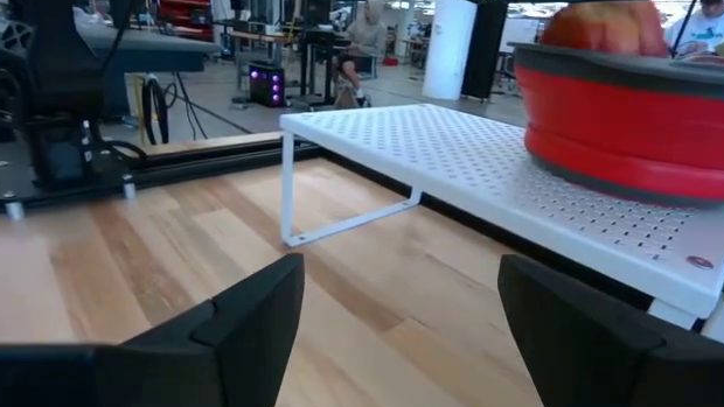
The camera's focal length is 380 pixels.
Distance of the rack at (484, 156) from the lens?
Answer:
288 mm
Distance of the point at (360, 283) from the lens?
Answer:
354 mm
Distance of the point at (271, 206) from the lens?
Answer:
480 mm
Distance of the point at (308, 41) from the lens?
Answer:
3736 mm
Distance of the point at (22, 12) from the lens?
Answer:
363 mm
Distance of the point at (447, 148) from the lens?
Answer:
299 mm
